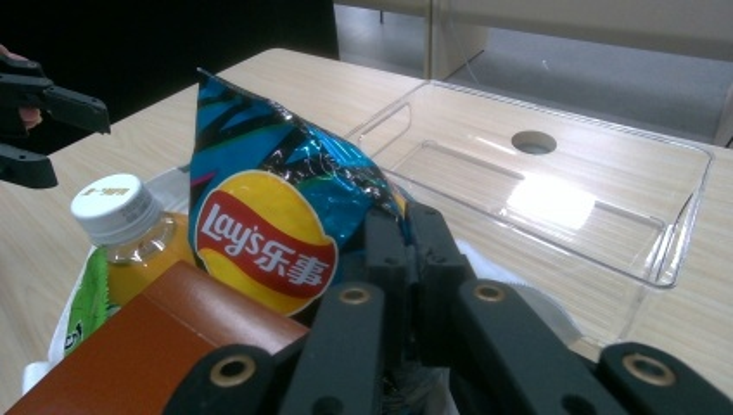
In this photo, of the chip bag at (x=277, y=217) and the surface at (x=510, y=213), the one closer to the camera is the chip bag at (x=277, y=217).
